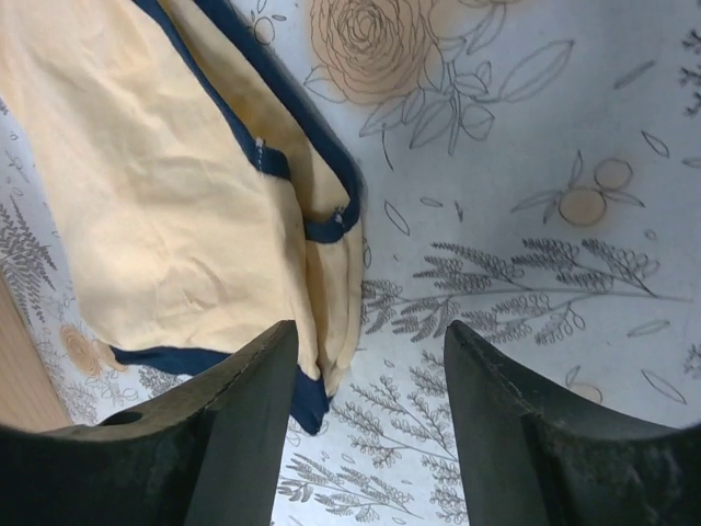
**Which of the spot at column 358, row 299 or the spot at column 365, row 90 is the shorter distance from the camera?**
spot at column 365, row 90

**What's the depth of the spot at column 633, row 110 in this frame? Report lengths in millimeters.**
108

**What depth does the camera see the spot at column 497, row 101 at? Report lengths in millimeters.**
123

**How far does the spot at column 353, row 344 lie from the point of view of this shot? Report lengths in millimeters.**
181

